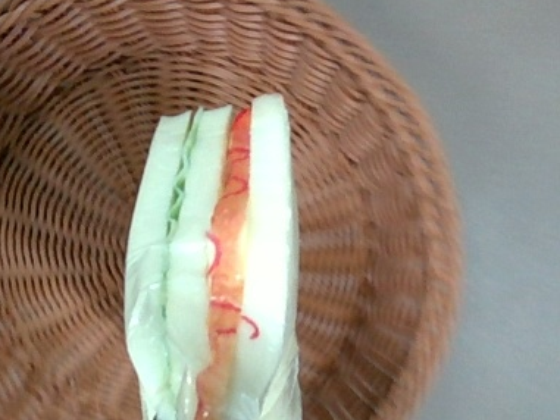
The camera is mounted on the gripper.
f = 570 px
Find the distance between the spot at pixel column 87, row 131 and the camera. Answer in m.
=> 0.32
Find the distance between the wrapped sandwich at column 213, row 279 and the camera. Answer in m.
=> 0.15
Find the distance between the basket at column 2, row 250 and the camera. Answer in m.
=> 0.32
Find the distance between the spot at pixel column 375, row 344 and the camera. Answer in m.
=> 0.31
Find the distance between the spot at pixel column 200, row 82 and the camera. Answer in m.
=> 0.31
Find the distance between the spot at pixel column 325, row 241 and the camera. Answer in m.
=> 0.32
